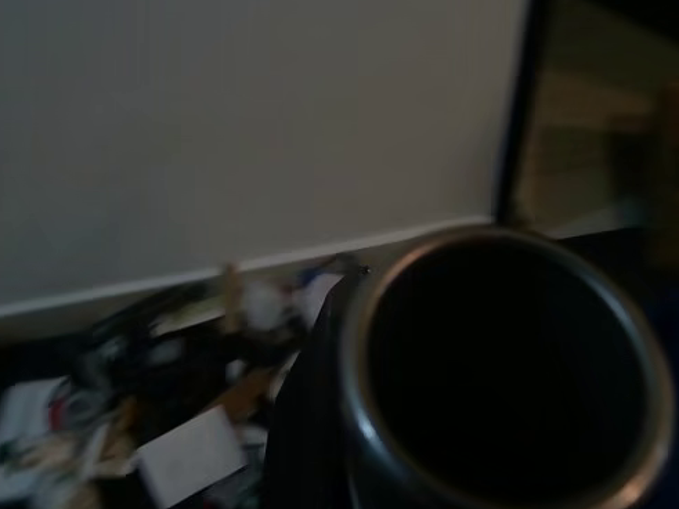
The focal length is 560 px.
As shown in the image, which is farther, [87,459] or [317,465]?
[87,459]

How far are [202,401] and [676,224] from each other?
720mm

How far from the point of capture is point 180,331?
30.22 inches

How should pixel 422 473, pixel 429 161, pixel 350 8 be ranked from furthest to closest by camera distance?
pixel 429 161 > pixel 350 8 > pixel 422 473

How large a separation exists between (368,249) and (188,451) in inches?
14.30

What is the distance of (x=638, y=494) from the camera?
6.3 centimetres

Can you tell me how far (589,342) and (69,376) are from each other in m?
0.818

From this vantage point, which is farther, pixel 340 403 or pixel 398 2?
pixel 398 2

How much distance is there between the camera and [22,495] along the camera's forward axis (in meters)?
0.686

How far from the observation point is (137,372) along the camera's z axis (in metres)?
0.740

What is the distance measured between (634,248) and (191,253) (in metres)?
0.684

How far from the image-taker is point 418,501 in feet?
0.209

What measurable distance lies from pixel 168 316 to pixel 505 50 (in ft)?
1.845

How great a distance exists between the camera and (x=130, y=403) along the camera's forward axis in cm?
73.1

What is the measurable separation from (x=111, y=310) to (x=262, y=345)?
237mm

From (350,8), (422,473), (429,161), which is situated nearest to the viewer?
(422,473)

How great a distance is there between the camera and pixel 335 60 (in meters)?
0.609

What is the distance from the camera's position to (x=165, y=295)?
798 mm

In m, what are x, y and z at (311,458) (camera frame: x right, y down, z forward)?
(-0.003, 0.026, 0.072)

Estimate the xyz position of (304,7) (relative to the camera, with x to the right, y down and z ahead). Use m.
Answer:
(-0.035, -0.255, 0.560)

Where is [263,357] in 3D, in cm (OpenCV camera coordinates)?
(-10.1, 13.8, 75.4)

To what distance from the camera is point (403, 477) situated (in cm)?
6.5

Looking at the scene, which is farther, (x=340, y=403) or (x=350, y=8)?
(x=350, y=8)
